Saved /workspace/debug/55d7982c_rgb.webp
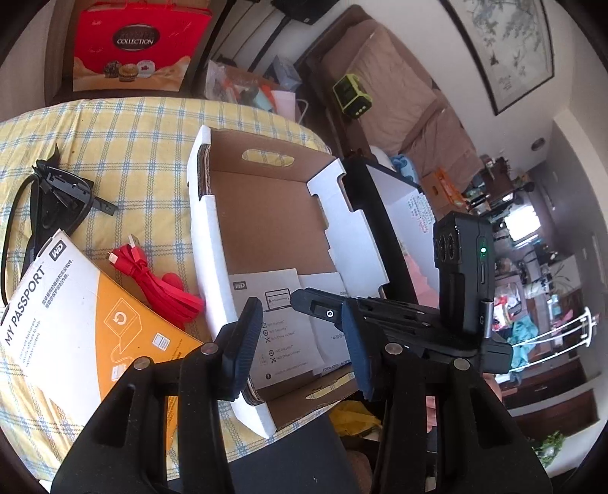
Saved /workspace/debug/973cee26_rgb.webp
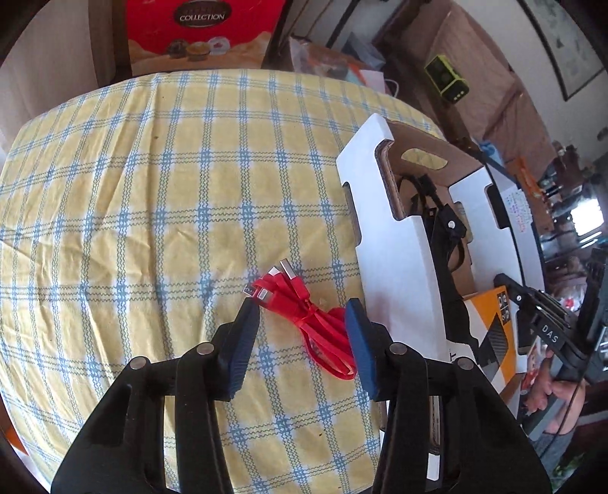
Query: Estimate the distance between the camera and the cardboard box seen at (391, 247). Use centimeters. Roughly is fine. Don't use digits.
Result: Thirteen centimetres
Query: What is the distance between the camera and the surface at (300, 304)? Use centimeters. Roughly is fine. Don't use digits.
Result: Twelve centimetres
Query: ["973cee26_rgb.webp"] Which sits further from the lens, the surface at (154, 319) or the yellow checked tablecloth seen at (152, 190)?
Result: The yellow checked tablecloth seen at (152, 190)
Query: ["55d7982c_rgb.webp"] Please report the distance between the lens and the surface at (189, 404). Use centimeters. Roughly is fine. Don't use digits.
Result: Five centimetres
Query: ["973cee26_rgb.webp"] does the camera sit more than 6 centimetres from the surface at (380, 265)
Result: Yes
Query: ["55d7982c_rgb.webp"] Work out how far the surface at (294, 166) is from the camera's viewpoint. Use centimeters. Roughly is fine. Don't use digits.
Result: Twenty-eight centimetres
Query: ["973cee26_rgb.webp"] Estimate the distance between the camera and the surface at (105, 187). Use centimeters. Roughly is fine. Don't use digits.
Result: Twelve centimetres
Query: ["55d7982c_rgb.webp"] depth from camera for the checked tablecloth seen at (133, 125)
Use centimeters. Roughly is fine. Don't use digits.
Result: Nineteen centimetres
